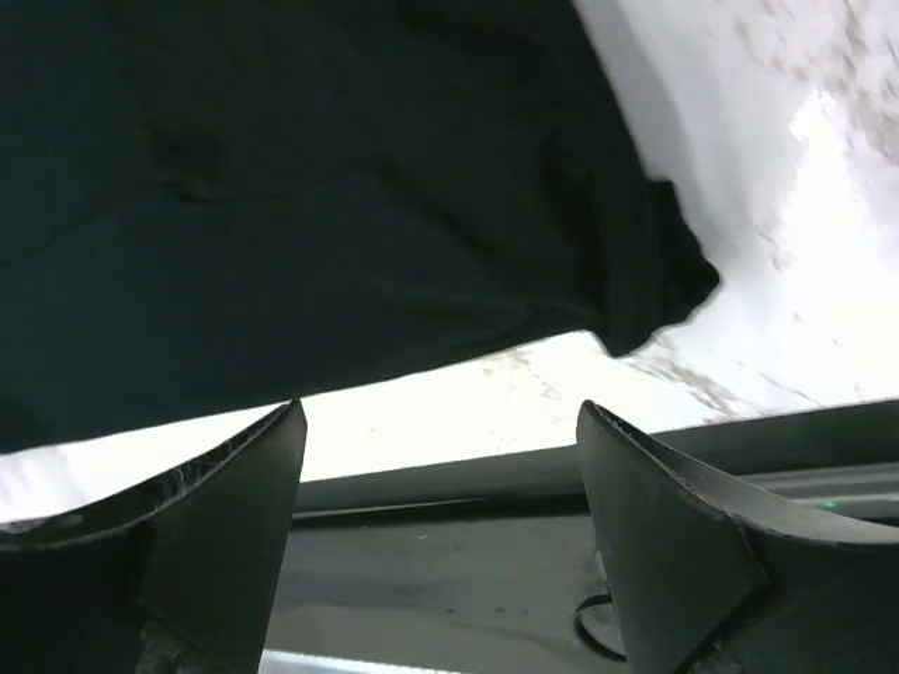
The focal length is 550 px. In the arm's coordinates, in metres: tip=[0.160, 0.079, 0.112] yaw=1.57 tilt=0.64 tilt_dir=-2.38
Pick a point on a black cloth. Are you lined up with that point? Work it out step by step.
Black cloth: at (360, 190)
Going straight down, the gripper lands at: (547, 304)
Gap right in the picture ≈ -0.093 m
Gap up in the picture ≈ 0.039 m
Picture right, in the arm's axes = (cos(yaw), sin(yaw)) = (cos(1.57), sin(1.57)) = (0.001, 1.000)
Picture up, in the arm's axes = (-sin(yaw), cos(yaw)) = (-1.000, 0.001)
Move = gap right × picture right + gap up × picture up = -0.093 × (0.001, 1.000) + 0.039 × (-1.000, 0.001) = (-0.039, -0.093) m
Target = tip + move = (0.160, 0.079) + (-0.039, -0.093) = (0.121, -0.014) m
Distance to move = √((-0.039)² + (-0.093)²) = 0.101 m
Lined up (within 0.02 m)? 0.101 ≥ 0.02, so no
